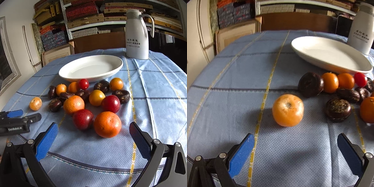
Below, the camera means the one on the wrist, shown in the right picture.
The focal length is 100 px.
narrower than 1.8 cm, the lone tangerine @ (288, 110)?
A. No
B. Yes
A
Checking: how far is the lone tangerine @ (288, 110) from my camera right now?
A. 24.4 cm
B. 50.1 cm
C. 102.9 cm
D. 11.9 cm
D
